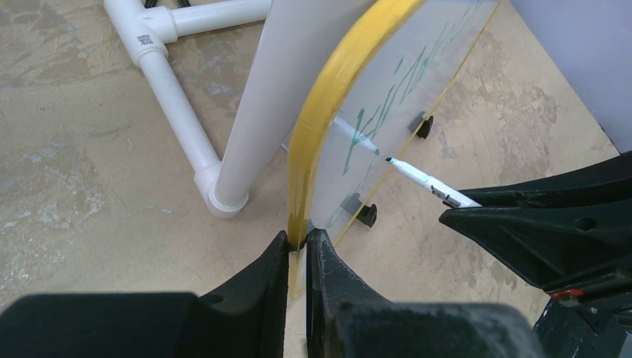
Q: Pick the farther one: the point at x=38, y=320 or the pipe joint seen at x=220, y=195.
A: the pipe joint seen at x=220, y=195
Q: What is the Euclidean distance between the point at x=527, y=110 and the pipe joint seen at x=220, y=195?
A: 20.3 inches
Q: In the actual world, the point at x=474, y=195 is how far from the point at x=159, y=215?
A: 10.4 inches
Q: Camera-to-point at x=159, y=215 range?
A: 11.4 inches
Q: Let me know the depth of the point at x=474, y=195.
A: 8.7 inches
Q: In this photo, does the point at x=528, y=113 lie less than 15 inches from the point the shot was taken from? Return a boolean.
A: false
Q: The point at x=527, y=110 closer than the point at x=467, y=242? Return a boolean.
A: false
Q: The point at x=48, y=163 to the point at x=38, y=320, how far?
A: 12.4 inches
